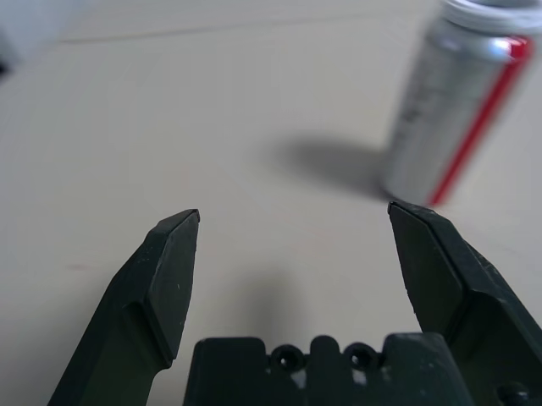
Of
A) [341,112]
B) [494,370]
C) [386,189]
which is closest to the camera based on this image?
[494,370]

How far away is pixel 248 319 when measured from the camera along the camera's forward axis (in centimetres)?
19.4

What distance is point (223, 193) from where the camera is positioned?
0.268 meters

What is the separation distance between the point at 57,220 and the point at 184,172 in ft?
0.351

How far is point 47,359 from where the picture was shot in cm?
18.4

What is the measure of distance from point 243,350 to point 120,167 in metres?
0.279

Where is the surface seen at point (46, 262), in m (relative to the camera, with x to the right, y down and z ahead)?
(-0.163, 0.042, 0.233)

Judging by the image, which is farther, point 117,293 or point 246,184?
point 246,184

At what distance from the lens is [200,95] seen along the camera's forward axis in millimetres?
382

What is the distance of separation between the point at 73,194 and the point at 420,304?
284 millimetres

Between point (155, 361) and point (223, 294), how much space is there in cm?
12.1

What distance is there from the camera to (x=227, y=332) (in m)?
0.189

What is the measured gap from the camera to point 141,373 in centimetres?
8.1

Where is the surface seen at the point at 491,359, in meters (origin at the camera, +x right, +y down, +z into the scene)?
(0.049, 0.035, 0.074)

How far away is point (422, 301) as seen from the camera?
0.100 m

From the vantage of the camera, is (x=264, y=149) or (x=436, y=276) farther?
(x=264, y=149)

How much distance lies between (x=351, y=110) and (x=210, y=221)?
185mm

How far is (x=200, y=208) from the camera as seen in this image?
25.8cm

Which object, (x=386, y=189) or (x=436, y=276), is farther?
(x=386, y=189)

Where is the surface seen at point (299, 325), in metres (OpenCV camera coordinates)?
(0.014, 0.069, 0.190)

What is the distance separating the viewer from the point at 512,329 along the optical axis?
0.226ft

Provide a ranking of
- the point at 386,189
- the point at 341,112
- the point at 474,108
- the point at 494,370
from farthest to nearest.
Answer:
the point at 341,112
the point at 386,189
the point at 474,108
the point at 494,370

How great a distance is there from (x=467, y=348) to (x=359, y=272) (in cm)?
13.0
